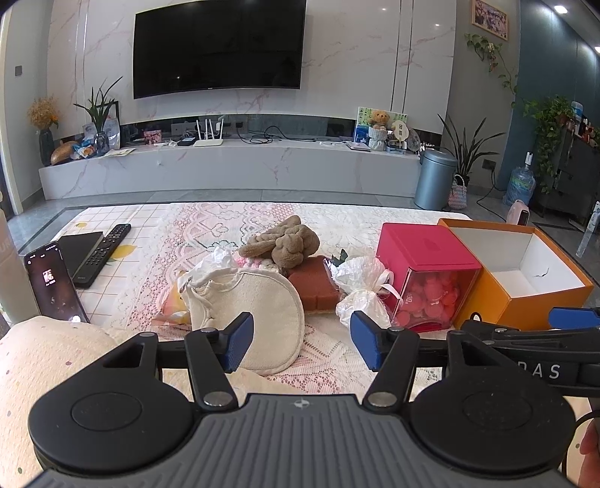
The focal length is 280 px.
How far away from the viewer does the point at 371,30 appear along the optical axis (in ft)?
4.84

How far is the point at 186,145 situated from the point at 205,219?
4.723 feet

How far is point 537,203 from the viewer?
6.571 feet

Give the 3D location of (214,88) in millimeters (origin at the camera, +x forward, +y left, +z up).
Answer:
(1616, 602, 1135)

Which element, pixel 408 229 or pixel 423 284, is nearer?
pixel 423 284

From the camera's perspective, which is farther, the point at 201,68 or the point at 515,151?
the point at 515,151

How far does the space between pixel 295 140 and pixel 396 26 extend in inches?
47.91

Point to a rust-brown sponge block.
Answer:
[313, 283]

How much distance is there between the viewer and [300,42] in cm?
146.0

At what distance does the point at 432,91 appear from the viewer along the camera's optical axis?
172.4cm

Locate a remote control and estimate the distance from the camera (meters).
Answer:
[102, 249], 0.471 meters

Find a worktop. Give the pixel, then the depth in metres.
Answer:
[210,225], 0.595 metres

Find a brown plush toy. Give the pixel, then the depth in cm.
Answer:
(286, 242), 41.5 cm

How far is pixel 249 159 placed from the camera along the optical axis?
177.3 centimetres

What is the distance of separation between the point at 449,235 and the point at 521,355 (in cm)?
29.6

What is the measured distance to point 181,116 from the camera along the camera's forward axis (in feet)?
5.89

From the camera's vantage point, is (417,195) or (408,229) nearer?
(408,229)

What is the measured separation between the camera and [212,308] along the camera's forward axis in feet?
1.02

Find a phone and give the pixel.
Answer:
(54, 287)

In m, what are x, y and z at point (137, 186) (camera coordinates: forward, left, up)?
(1.803, 1.248, 0.504)

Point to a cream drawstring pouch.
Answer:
(255,311)

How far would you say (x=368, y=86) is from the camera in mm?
1730

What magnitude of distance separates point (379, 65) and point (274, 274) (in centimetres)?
199.1
